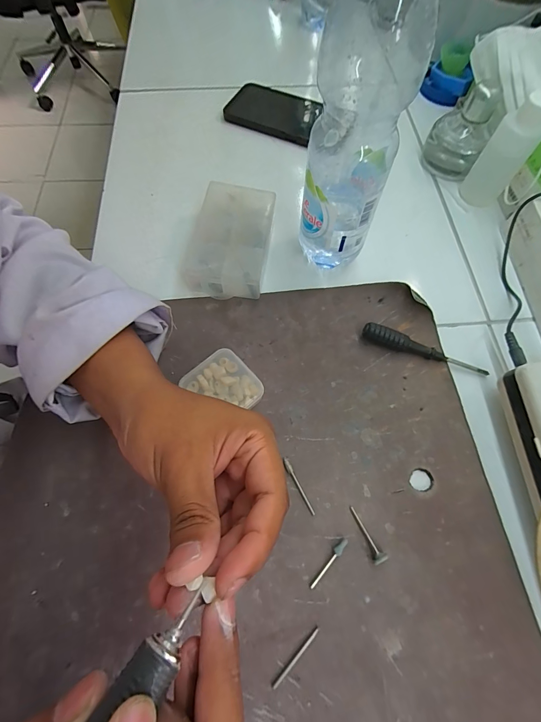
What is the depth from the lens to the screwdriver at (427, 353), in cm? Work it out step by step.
Edge pixels: (362, 330), (488, 372)
Physical size across the view ~ 12.2 cm
Size in the image = sqrt((488 - 362)**2 + (372 - 330)**2) = 133 px
Focal length ~ 320 px
Depth = focal length * physical size / size in the image = 320 * 12.2 / 133 = 29.4 cm
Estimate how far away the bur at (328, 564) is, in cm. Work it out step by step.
Edge pixels: (345, 537), (311, 590)
Physical size across the view ~ 4.5 cm
Size in the image = sqrt((345 - 311)**2 + (590 - 537)**2) = 63 px
Depth = focal length * physical size / size in the image = 320 * 4.5 / 63 = 22.9 cm
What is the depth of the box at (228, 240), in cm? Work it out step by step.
Edge pixels: (240, 186), (219, 299)
Physical size across the view ~ 11.8 cm
Size in the image = sqrt((240 - 219)**2 + (299 - 186)**2) = 115 px
Depth = focal length * physical size / size in the image = 320 * 11.8 / 115 = 32.8 cm
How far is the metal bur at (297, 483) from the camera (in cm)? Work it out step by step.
Edge pixels: (283, 458), (313, 516)
Physical size across the view ~ 5.2 cm
Size in the image = sqrt((313 - 283)**2 + (516 - 458)**2) = 65 px
Depth = focal length * physical size / size in the image = 320 * 5.2 / 65 = 25.6 cm
